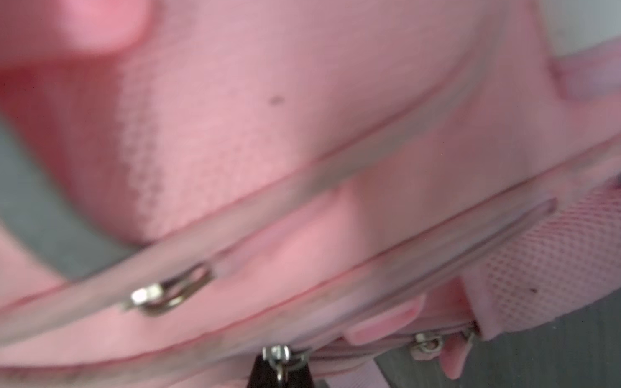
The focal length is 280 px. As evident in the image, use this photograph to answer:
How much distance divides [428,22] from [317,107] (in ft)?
0.087

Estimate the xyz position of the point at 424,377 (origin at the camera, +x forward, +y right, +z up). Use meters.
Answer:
(0.159, 0.061, -0.094)

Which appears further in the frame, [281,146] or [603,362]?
[603,362]

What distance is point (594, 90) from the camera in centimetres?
7.1

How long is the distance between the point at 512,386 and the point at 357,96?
8.15 inches

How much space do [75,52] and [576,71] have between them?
101 mm

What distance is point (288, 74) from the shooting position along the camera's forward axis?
0.162 feet

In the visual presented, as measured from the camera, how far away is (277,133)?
1.97 inches

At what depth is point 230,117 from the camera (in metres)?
0.048

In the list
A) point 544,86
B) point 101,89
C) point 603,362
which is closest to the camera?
point 101,89

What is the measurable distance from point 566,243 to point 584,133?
3.5 centimetres

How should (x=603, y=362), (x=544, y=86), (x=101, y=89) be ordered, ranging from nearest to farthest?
1. (x=101, y=89)
2. (x=544, y=86)
3. (x=603, y=362)

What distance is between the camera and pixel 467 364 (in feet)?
0.541

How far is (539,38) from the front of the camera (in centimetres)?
6.8

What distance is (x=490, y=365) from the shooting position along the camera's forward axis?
17.0 centimetres

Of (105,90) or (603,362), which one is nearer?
(105,90)

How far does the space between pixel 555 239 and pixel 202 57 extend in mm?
108

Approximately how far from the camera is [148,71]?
4.4 cm

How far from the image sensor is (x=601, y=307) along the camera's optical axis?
0.603 feet

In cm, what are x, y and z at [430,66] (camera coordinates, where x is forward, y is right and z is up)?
(5.7, 2.3, 2.3)

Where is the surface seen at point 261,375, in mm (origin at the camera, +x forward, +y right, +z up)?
(76, -14, -47)

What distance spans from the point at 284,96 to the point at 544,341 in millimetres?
212
